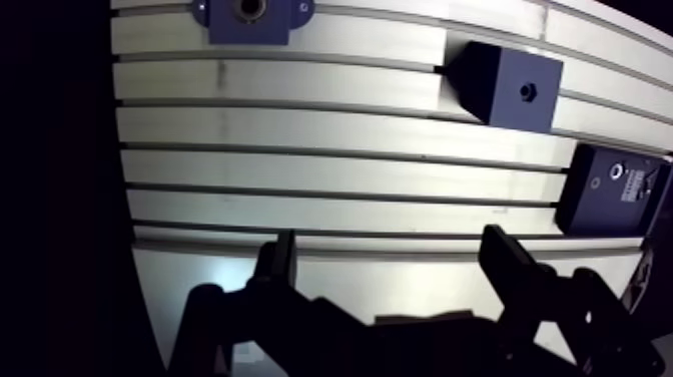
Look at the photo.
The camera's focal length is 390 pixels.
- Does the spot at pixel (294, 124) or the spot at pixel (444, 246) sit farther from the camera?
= spot at pixel (444, 246)
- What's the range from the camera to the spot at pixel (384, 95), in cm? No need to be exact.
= 38
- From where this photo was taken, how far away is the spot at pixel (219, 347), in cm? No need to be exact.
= 10
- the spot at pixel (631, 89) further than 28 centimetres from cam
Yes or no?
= yes
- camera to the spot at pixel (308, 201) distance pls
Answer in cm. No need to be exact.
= 43
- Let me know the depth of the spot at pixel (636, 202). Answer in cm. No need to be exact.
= 45
